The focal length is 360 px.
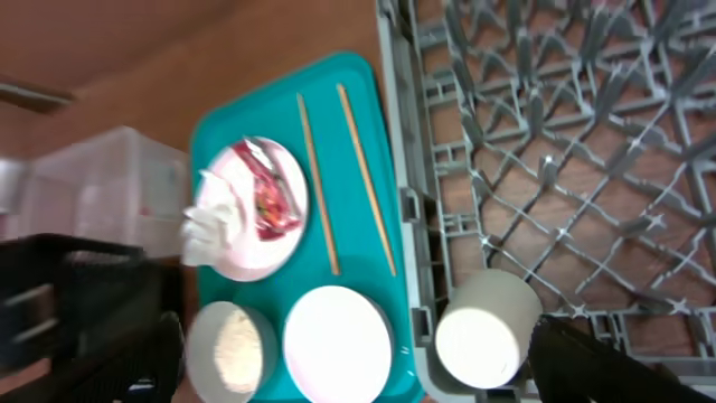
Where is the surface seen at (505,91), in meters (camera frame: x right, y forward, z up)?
(0.151, 0.364, 0.109)

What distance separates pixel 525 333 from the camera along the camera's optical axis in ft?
0.812

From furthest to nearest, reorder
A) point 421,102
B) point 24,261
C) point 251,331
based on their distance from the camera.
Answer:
point 251,331 > point 421,102 > point 24,261

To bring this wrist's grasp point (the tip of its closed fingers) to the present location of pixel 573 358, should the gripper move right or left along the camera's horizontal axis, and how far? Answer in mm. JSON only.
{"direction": "right", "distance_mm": 47}

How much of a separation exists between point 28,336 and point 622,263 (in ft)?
1.389

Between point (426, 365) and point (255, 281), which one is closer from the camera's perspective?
point (426, 365)

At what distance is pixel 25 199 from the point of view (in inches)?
23.98

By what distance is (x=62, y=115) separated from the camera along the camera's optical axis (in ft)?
2.587

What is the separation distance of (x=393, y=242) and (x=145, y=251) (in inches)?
12.93

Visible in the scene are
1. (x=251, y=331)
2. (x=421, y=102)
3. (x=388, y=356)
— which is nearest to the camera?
(x=388, y=356)

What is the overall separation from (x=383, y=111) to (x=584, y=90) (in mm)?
201

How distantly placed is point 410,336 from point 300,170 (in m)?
0.229

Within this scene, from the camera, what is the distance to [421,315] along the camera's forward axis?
0.282 meters

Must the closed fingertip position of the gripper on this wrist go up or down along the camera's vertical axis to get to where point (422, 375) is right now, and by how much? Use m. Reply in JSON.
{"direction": "down", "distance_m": 0.095}

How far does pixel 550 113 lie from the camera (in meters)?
0.341

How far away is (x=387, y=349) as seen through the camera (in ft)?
1.100

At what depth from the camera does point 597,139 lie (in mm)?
322

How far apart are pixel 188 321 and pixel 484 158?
1.500ft

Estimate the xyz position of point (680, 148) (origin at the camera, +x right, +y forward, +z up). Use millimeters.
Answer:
(263, 290, 42)

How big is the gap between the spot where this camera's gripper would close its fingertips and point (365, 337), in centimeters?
30.1

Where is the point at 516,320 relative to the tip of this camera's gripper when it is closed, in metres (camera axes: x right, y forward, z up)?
(0.111, 0.152, -0.048)

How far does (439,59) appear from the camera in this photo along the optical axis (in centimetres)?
40.1

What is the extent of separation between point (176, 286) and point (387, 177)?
0.353m

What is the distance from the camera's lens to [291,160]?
45.4cm

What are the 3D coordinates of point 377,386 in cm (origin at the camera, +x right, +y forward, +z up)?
(2.1, 33.6, -17.4)

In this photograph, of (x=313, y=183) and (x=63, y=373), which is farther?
(x=313, y=183)

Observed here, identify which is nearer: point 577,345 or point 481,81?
point 577,345
